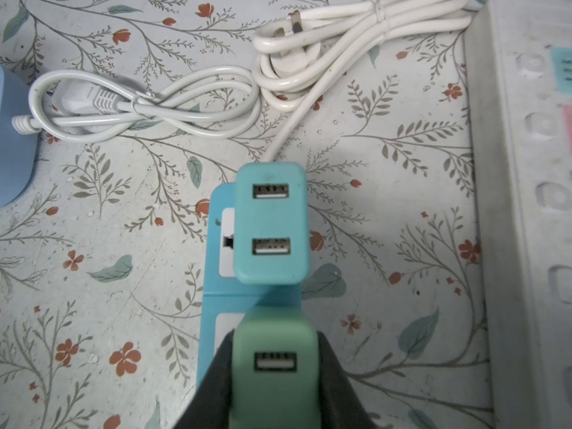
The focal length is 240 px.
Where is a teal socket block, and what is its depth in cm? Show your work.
Pixel: (271, 200)
Opposite edges: (271, 162), (271, 285)
Span in the image = 285 - 162 = 123 px
True span: about 4.0 cm
Depth = focal length * true span / span in the image = 240 * 4.0 / 123 = 7.8 cm
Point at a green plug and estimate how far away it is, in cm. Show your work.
Pixel: (275, 350)
Opposite edges: (231, 367), (319, 367)
Span in the image = 319 - 231 = 88 px
True span: about 2.6 cm
Depth = focal length * true span / span in the image = 240 * 2.6 / 88 = 7.1 cm
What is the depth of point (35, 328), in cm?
14.5
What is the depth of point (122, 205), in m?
0.165
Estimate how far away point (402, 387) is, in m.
0.133
